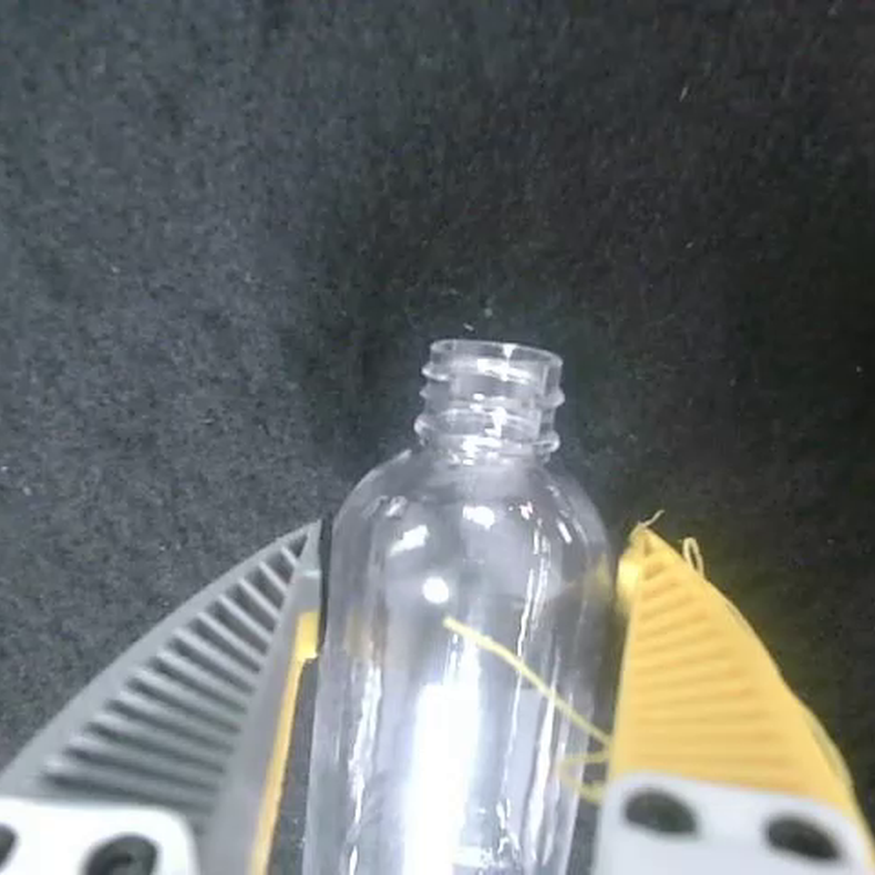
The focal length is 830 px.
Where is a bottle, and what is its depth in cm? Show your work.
Pixel: (438, 746)
Edge pixels: (329, 600), (606, 629)
Size in the image = sqrt((606 - 329)^2 + (629 - 600)^2) = 279 px
Real size: about 4.0 cm
Depth = focal length * real size / size in the image = 830 * 4.0 / 279 = 11.9 cm
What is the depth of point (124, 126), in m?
0.12
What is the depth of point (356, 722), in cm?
11.4
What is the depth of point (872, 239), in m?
0.13
